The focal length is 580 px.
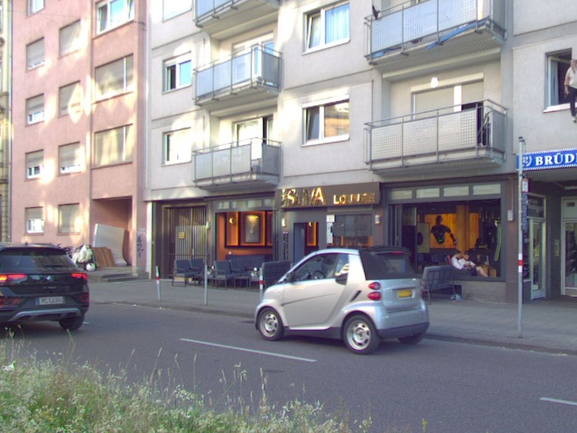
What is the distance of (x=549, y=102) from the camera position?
523 inches

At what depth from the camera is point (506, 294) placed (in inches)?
547

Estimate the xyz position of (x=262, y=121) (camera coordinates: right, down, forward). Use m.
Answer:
(-0.88, -3.25, 20.52)

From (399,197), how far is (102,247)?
15.8 m

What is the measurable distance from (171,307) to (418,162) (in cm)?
721

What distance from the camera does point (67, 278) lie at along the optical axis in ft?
30.7

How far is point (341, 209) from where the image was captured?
17370 mm

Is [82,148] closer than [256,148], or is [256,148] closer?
[256,148]

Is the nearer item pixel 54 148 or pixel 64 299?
pixel 64 299

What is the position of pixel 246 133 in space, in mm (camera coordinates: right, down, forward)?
(-1499, -2921, 21327)

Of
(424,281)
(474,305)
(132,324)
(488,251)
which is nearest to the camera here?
(424,281)

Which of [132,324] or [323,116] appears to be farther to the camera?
[323,116]

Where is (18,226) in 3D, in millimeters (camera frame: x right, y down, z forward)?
(-14756, 537, 32349)

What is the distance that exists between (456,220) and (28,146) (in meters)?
23.3

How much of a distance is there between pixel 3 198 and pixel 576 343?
3187 centimetres

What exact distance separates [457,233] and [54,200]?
20.0 meters

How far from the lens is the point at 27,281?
897cm

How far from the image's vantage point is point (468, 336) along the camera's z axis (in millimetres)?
9549

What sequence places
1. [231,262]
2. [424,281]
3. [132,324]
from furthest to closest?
[231,262], [132,324], [424,281]

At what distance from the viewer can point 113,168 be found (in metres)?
25.3

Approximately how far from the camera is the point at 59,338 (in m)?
9.88

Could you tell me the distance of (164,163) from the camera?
76.6 ft

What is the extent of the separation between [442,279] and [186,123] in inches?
616
